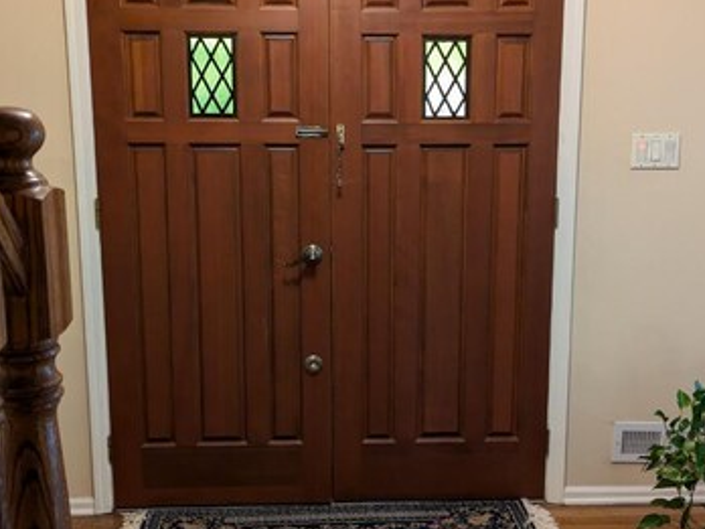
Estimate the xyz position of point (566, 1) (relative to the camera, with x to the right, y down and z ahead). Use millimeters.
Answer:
(680, -838, 2868)

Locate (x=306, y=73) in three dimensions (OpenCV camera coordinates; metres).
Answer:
(-0.15, -0.61, 2.86)

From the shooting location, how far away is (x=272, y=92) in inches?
113

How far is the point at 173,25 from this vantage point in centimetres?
282

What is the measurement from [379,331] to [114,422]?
0.96 m

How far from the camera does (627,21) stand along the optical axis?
289 centimetres

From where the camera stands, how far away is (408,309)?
3.03m

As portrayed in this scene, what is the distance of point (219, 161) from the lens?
2.91 metres

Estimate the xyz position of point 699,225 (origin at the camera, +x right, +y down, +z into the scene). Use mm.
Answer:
(1171, -129, 3017)

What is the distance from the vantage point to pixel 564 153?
295 cm

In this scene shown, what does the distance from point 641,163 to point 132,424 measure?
1.92 m

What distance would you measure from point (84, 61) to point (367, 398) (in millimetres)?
1437

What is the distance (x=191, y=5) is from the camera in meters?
2.81

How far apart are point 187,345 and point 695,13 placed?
78.2 inches

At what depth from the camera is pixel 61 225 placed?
1086 millimetres

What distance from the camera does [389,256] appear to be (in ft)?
9.83

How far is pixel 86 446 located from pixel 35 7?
57.0 inches

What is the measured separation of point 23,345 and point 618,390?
2.47 meters
